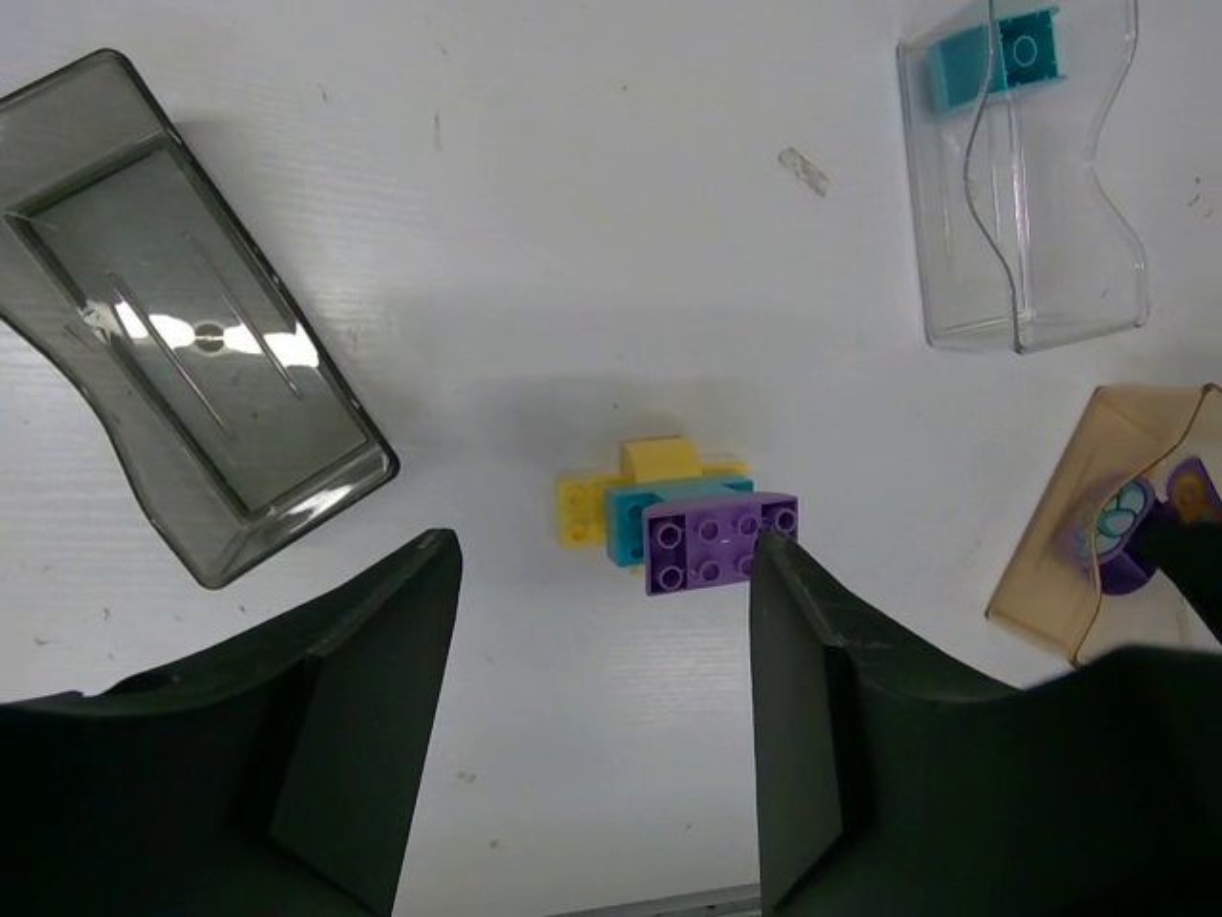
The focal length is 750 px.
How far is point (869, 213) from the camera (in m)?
0.376
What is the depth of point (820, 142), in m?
0.363
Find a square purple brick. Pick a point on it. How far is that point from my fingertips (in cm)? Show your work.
Where the fingertips would meet: at (580, 549), depth ≈ 14.9 cm
Square purple brick: at (697, 539), depth ≈ 28.3 cm
Forward = object depth - fingertip depth = 28.3 - 14.9 = 13.4 cm
Right of the fingertips ≈ 3.9 cm
Down from the fingertips ≈ 1.1 cm
Straight-line distance = √(forward² + right² + down²) = √(13.4² + 3.9² + 1.1²) = 14.0 cm
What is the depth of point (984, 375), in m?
0.410
